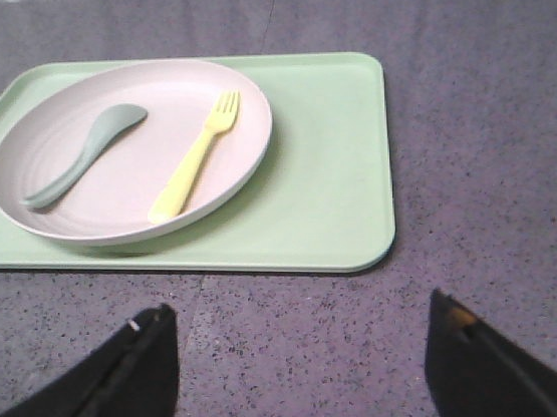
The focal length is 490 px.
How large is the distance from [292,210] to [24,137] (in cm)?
24.6

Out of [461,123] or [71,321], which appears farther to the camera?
[461,123]

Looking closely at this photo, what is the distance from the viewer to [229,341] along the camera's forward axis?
300 millimetres

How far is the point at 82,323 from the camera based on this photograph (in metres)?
0.32

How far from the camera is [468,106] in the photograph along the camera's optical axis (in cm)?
42.9

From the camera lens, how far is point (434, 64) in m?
0.48

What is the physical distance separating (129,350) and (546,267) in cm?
29.3

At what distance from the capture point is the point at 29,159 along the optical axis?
16.75 inches

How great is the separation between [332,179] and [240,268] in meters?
0.11

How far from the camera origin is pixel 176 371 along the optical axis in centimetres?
11.6

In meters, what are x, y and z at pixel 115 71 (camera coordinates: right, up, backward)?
(-0.155, 0.131, -0.478)

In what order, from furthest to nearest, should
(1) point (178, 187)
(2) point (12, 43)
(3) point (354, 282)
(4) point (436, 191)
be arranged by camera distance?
(2) point (12, 43) → (1) point (178, 187) → (4) point (436, 191) → (3) point (354, 282)

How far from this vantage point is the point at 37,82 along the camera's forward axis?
0.53 m

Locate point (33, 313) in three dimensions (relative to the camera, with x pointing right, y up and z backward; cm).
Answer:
(-16.1, -6.9, -33.2)

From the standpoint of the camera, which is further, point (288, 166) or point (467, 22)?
point (467, 22)

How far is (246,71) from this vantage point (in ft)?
1.66

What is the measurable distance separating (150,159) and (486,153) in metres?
0.27

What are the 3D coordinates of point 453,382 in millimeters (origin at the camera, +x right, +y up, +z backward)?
(35, -35, -98)

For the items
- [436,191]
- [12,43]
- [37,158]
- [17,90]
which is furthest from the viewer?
[12,43]

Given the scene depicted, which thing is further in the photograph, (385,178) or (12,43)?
(12,43)

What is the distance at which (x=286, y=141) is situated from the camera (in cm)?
42.1

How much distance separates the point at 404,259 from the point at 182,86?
0.28m

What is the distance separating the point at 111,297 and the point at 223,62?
28.0 centimetres
